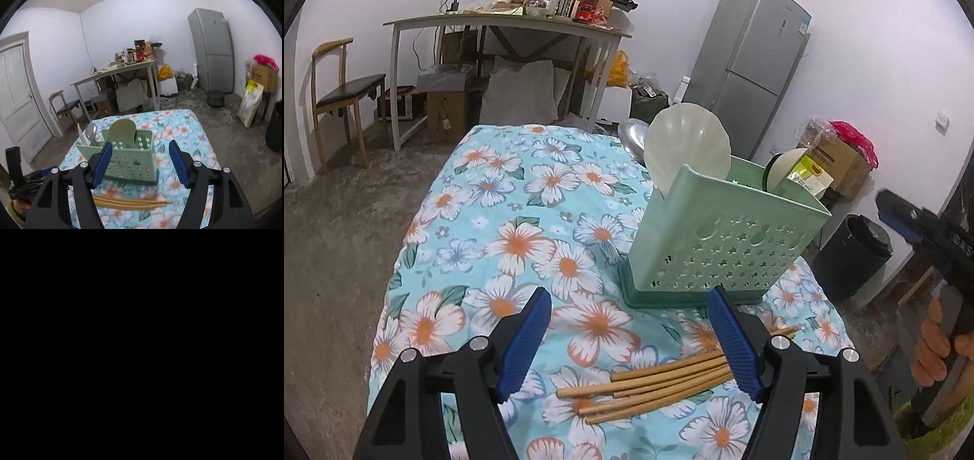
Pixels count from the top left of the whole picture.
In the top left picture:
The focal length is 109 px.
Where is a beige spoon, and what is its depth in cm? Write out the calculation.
Pixel: (123, 132)
Edge pixels: (108, 135), (136, 133)
Apparent size = sqrt((136 - 108)^2 + (135 - 133)^2) = 28 px
Actual size ≈ 5.9 cm
Distance = focal length * actual size / apparent size = 109 * 5.9 / 28 = 23.0 cm
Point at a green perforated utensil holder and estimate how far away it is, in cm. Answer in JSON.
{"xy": [130, 158], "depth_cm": 19.1}
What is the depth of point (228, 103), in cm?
128.5
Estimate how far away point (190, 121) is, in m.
0.403
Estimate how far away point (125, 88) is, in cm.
166.9
